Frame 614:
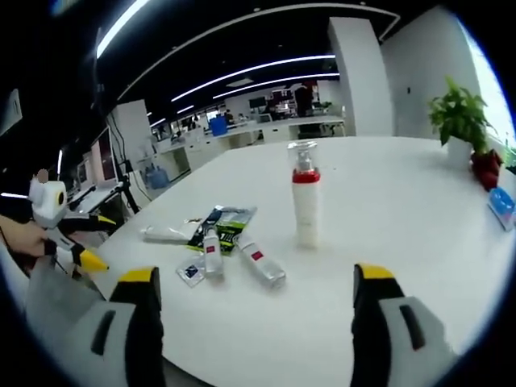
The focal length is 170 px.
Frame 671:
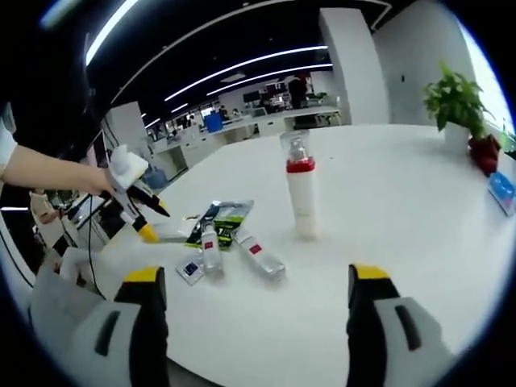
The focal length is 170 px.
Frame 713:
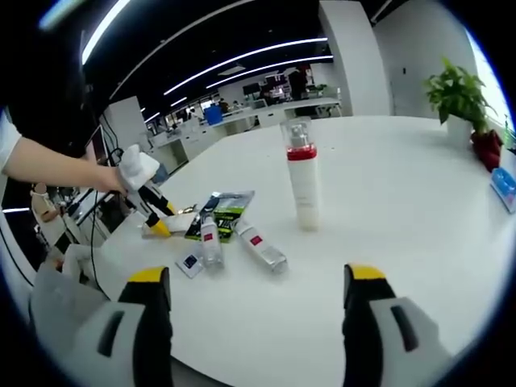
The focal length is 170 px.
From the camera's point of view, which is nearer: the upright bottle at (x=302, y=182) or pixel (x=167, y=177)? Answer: The upright bottle at (x=302, y=182).
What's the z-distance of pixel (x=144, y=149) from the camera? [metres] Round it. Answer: 3.3 m.
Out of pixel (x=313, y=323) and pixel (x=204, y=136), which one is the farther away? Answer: Pixel (x=204, y=136).
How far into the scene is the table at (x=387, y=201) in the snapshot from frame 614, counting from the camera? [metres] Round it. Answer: 0.3 m.
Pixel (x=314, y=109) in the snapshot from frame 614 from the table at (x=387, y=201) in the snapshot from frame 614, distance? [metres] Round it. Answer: 3.7 m.
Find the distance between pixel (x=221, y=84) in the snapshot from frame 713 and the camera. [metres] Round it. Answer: 5.0 m.
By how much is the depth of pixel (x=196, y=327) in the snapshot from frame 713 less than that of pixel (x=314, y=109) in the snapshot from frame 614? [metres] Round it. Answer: 3.2 m.
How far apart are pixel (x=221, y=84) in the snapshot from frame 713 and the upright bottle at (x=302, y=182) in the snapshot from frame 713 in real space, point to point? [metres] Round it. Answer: 6.3 m.
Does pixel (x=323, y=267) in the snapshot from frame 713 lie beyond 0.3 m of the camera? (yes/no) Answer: No.
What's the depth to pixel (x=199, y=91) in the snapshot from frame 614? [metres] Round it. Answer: 4.9 m.
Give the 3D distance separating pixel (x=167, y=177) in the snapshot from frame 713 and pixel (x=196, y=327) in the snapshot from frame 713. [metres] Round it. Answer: 3.8 m.
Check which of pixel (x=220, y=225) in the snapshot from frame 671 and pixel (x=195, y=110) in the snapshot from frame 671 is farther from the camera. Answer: Pixel (x=195, y=110) in the snapshot from frame 671.
